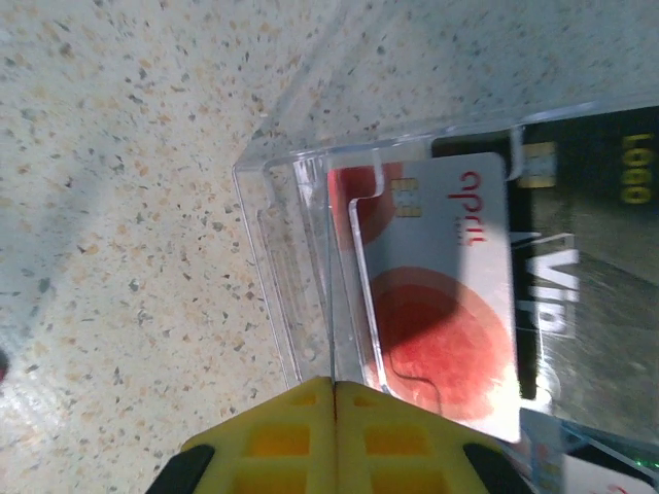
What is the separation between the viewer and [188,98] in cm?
13.3

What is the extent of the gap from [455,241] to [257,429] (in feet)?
0.227

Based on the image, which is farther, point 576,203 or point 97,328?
point 97,328

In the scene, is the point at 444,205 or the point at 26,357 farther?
the point at 26,357

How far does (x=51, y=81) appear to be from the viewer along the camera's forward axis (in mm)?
119

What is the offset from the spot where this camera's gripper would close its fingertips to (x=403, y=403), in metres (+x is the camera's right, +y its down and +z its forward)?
(0.012, -0.005, -0.016)

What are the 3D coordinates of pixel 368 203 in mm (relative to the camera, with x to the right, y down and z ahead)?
(11, -14, 121)

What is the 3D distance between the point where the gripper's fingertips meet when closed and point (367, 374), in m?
0.059

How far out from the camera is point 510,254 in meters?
0.104

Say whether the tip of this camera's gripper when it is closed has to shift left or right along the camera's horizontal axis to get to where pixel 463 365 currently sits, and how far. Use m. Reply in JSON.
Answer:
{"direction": "right", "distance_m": 0.039}

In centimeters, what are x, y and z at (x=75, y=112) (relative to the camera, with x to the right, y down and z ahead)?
(-7.9, -4.3, 12.3)

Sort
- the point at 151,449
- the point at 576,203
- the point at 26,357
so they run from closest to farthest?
1. the point at 576,203
2. the point at 26,357
3. the point at 151,449

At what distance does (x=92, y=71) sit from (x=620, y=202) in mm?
149

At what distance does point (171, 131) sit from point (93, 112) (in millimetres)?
23

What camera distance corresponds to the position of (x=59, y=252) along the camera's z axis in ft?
0.424

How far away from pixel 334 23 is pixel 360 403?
0.425 ft

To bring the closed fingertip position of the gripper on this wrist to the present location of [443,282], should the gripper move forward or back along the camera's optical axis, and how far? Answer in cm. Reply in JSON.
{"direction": "forward", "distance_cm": 2.2}

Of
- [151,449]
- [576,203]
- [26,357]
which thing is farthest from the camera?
[151,449]

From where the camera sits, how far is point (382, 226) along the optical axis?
121 mm

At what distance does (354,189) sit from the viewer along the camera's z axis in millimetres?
123

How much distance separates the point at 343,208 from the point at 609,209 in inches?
2.76

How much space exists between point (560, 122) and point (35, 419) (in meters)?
0.184

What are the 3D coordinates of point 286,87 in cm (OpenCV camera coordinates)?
(-1.6, -5.8, 14.3)

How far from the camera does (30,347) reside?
5.20 inches

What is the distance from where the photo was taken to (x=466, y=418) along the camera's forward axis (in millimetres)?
126

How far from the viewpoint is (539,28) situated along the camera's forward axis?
0.174m

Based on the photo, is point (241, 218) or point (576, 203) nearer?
point (576, 203)
